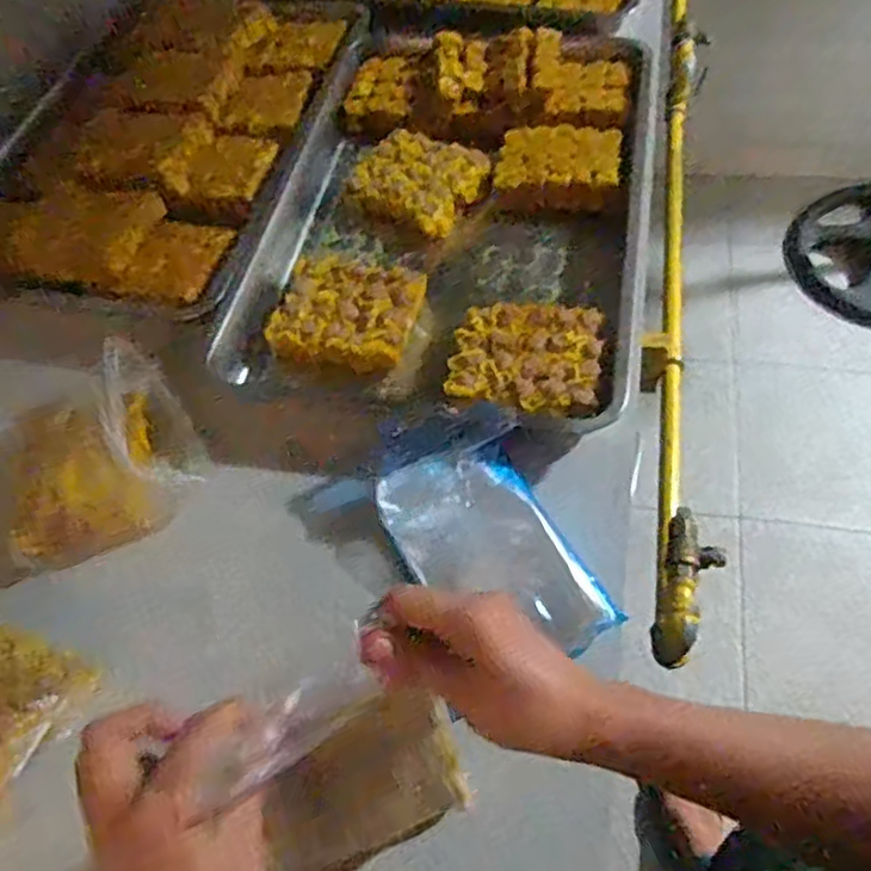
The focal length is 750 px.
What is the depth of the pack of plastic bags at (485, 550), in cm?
59.9
